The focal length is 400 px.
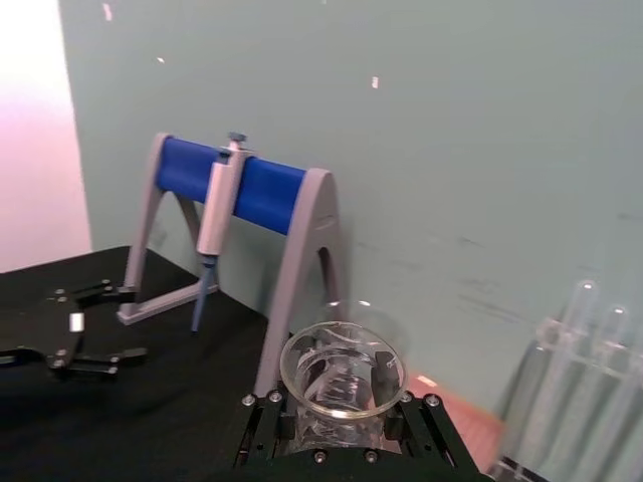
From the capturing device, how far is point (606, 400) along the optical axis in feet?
1.125

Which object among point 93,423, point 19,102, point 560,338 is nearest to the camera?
point 560,338

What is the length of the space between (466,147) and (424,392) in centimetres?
25.7

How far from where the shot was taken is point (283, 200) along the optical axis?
41.0 centimetres

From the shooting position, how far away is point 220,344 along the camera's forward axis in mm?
551

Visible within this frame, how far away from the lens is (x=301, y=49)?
0.471m

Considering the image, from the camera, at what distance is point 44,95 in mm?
882

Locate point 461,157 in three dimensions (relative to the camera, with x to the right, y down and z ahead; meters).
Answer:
(0.137, -0.081, 0.379)

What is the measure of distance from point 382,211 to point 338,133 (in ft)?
0.350

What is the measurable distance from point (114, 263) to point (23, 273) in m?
0.141

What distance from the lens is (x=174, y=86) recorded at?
65.5 cm

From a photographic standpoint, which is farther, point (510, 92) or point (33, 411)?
point (33, 411)

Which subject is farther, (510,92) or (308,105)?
(308,105)

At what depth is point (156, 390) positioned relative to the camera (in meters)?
0.460

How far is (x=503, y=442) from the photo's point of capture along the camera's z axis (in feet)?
1.278

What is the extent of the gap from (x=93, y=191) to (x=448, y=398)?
933 millimetres

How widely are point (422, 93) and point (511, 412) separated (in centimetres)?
33.2

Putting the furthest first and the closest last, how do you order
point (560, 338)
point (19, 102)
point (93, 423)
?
point (19, 102), point (93, 423), point (560, 338)

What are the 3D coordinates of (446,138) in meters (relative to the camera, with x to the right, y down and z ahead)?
(0.124, -0.101, 0.384)

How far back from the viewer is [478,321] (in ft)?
1.334

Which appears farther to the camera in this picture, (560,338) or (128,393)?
(128,393)

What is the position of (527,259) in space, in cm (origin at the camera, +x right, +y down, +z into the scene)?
(19.2, 1.7, 36.1)

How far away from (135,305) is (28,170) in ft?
1.864
